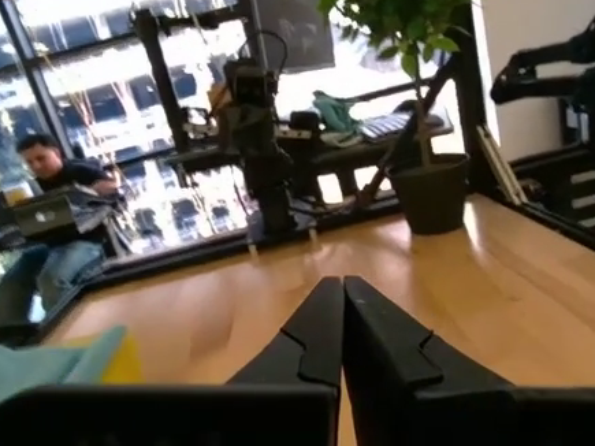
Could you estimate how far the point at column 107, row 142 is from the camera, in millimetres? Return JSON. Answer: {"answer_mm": 3306}
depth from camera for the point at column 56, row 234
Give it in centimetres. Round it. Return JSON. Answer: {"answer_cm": 194}
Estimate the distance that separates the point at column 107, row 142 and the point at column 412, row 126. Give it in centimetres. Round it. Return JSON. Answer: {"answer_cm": 308}
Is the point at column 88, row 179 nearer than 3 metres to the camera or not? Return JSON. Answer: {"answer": true}
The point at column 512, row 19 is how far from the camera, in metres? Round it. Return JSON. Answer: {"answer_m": 2.80}
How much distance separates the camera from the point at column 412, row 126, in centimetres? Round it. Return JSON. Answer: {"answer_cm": 72}
